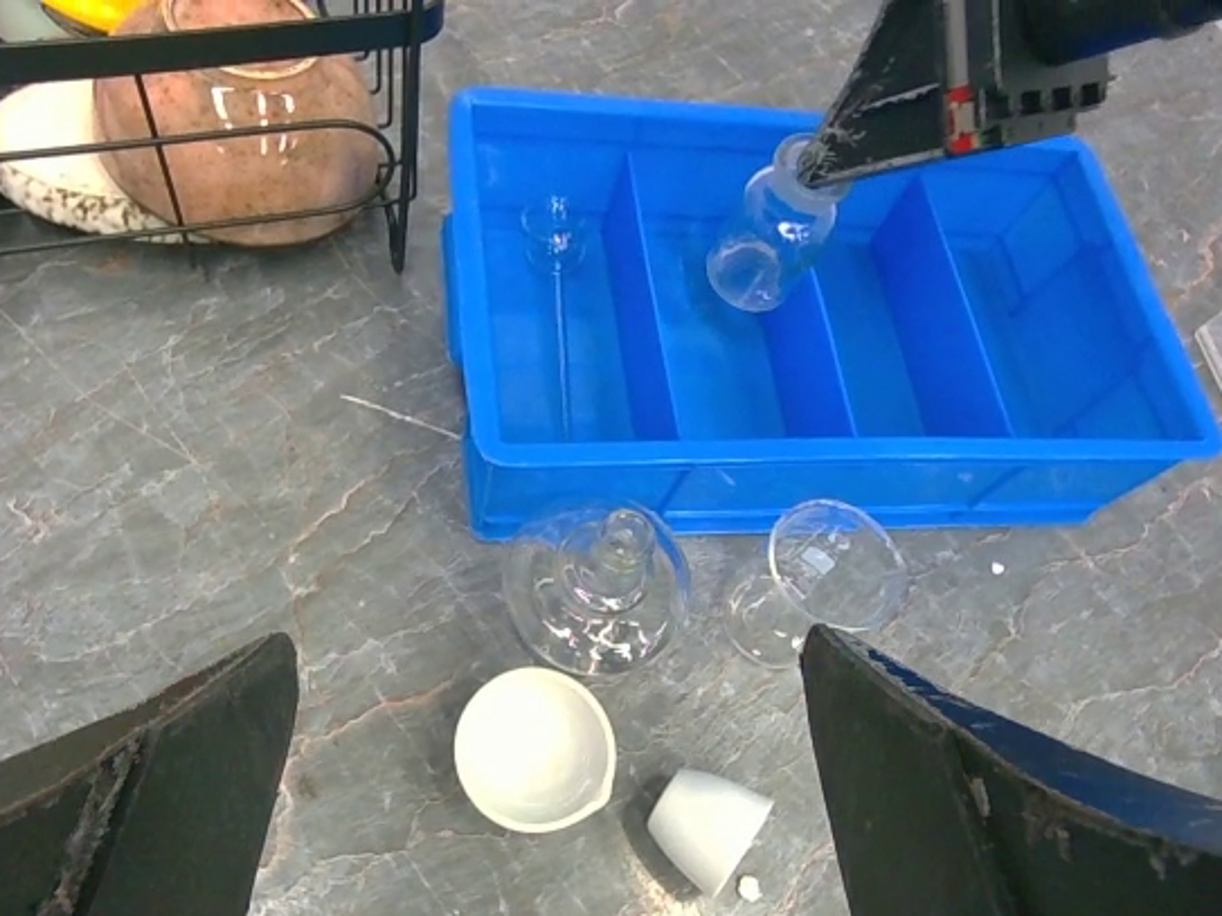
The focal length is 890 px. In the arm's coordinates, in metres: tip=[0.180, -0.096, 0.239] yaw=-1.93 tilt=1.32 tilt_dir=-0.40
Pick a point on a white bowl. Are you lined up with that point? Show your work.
White bowl: at (534, 732)
Going straight down, the gripper lands at: (458, 829)
Offset right in the picture ≈ 0.028 m
Offset up in the picture ≈ 0.036 m
Picture right, in the arm's axes = (cos(yaw), sin(yaw)) = (cos(-1.93), sin(-1.93)) = (-0.352, -0.936)
Picture up, in the arm's axes = (-sin(yaw), cos(yaw)) = (0.936, -0.352)
Move = offset right · picture right + offset up · picture up = 0.028 · (-0.352, -0.936) + 0.036 · (0.936, -0.352) = (0.024, -0.039) m
Goal = tip + move = (0.180, -0.096) + (0.024, -0.039) = (0.204, -0.135) m
Distance to move = √(0.024² + (-0.039)²) = 0.046 m
Lined up (within 0.02 m)? 0.046 ≥ 0.02, so no
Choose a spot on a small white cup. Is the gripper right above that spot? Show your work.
Small white cup: at (705, 820)
Going straight down, the gripper lands at: (458, 829)
Offset right in the picture ≈ 0.092 m
Offset up in the picture ≈ 0.000 m
Picture right, in the arm's axes = (cos(yaw), sin(yaw)) = (cos(-1.93), sin(-1.93)) = (-0.352, -0.936)
Picture up, in the arm's axes = (-sin(yaw), cos(yaw)) = (0.936, -0.352)
Move = offset right · picture right + offset up · picture up = 0.092 · (-0.352, -0.936) + 0.000 · (0.936, -0.352) = (-0.032, -0.086) m
Goal = tip + move = (0.180, -0.096) + (-0.032, -0.086) = (0.148, -0.182) m
Distance to move = √((-0.032)² + (-0.086)²) = 0.092 m
Lined up (within 0.02 m)? 0.092 ≥ 0.02, so no
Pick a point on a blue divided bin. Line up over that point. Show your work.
Blue divided bin: at (975, 365)
Going straight down, the gripper lands at: (458, 829)
Offset right in the picture ≈ 0.239 m
Offset up in the picture ≈ 0.216 m
Picture right, in the arm's axes = (cos(yaw), sin(yaw)) = (cos(-1.93), sin(-1.93)) = (-0.352, -0.936)
Picture up, in the arm's axes = (-sin(yaw), cos(yaw)) = (0.936, -0.352)
Move = offset right · picture right + offset up · picture up = 0.239 · (-0.352, -0.936) + 0.216 · (0.936, -0.352) = (0.118, -0.300) m
Goal = tip + move = (0.180, -0.096) + (0.118, -0.300) = (0.298, -0.396) m
Distance to move = √(0.118² + (-0.300)²) = 0.322 m
Lined up before the move (within 0.02 m)? 0.322 ≥ 0.02, so no
